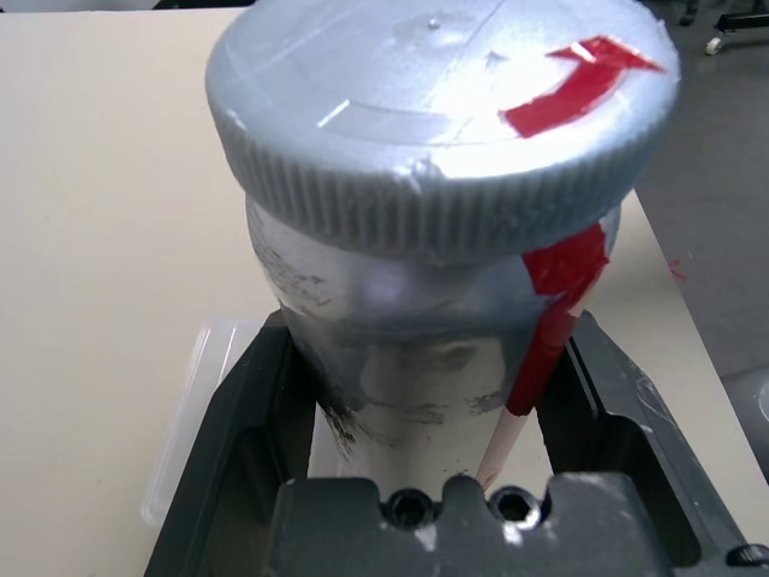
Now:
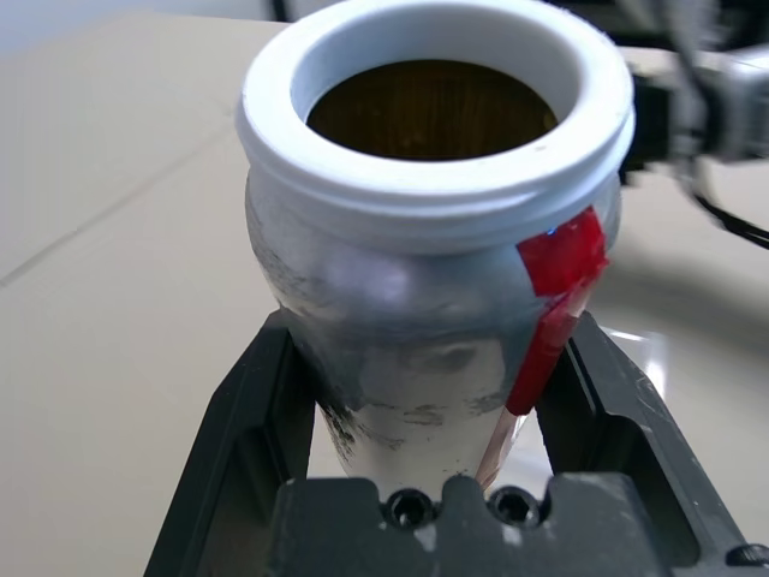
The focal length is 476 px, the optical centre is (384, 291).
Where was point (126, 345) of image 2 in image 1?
out of view
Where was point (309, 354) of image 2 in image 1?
on the gripper
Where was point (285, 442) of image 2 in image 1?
on the gripper
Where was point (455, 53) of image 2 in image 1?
out of view
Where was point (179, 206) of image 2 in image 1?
out of view
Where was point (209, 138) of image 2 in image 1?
out of view
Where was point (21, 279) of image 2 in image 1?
out of view
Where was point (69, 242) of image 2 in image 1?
out of view
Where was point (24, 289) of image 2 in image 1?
out of view
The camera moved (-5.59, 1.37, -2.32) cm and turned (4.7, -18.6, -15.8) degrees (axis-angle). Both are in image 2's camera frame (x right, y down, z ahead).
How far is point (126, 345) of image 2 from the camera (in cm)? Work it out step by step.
Match in image 1: out of view, so can't triangulate
Depth: about 29.0 cm
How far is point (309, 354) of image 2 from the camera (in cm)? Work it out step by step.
Match in image 1: it moves with the camera, so can't triangulate
Depth: about 8.7 cm
